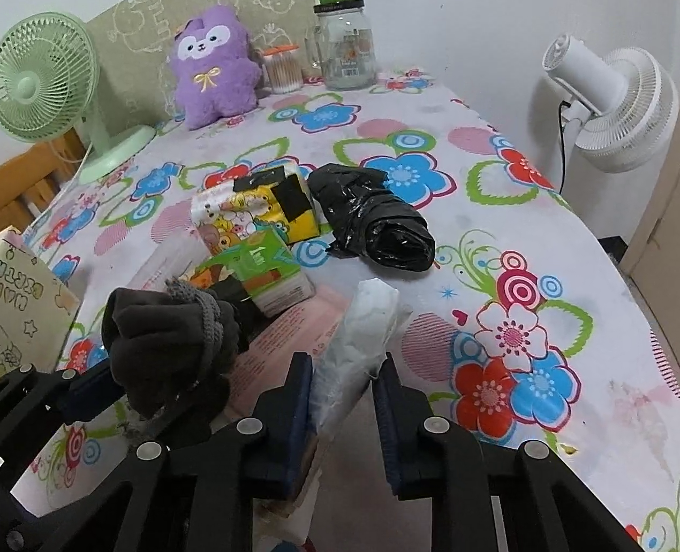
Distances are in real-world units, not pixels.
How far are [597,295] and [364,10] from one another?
0.568 m

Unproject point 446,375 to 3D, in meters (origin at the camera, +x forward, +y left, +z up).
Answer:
(0.145, -0.050, -0.047)

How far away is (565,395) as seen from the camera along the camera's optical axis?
124 millimetres

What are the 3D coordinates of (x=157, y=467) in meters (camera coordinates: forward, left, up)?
(0.058, 0.042, -0.044)

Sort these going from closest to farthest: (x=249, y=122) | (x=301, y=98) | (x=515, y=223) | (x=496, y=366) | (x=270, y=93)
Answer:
(x=496, y=366) → (x=515, y=223) → (x=249, y=122) → (x=301, y=98) → (x=270, y=93)

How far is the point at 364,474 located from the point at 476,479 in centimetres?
7.9

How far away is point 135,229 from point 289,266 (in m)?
0.213

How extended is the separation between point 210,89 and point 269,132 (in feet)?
0.501

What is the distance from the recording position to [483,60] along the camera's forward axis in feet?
1.681

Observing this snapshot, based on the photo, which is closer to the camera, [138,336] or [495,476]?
[495,476]

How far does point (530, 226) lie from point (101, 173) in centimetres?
58.5

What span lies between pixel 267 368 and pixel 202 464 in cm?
8.7

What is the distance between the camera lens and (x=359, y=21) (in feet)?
1.171

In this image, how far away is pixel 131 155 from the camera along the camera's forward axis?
441 millimetres

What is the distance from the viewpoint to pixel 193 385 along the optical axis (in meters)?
0.114

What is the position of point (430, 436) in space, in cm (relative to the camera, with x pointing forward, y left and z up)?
(7.2, -2.2, -3.9)

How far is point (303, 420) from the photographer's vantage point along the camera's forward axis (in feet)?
0.281

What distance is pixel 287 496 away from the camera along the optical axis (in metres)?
0.064

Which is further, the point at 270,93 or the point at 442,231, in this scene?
the point at 270,93

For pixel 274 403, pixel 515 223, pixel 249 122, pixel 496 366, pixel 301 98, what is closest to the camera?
pixel 274 403

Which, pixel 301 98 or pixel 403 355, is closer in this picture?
pixel 403 355

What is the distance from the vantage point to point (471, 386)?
0.455 feet

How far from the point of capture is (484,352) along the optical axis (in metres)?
0.148
